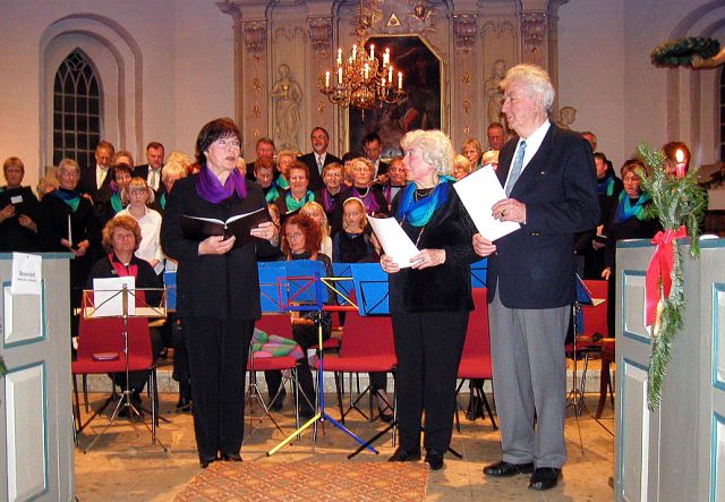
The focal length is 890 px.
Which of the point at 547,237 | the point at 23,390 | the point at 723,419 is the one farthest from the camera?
the point at 547,237

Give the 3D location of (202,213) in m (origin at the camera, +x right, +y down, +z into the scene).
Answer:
(-0.85, -0.20, 4.74)

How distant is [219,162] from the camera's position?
470cm

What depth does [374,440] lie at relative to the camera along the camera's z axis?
525 cm

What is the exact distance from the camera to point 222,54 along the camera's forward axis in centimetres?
1386

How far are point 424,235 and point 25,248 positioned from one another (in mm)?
5243

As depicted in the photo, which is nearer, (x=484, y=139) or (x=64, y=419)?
(x=64, y=419)

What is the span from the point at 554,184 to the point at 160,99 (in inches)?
413

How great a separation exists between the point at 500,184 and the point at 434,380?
1167 mm

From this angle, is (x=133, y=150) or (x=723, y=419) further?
(x=133, y=150)

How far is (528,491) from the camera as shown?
4.41m

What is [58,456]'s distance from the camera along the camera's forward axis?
13.0 ft

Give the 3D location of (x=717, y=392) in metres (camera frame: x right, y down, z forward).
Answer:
(1.11, 0.44, 2.79)

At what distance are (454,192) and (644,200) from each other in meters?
3.22

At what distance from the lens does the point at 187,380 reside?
6.59 meters

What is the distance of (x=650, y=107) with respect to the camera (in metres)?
12.7

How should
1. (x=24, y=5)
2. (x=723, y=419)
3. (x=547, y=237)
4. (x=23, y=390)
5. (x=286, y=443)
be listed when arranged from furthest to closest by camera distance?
(x=24, y=5)
(x=286, y=443)
(x=547, y=237)
(x=23, y=390)
(x=723, y=419)

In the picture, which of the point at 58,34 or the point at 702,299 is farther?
the point at 58,34

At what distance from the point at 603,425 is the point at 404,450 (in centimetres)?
179

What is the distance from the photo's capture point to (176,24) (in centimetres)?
1388

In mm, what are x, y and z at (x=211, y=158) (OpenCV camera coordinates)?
(-801, -492, 4727)

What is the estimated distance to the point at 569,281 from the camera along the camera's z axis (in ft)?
14.3

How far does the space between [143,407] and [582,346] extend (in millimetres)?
3281
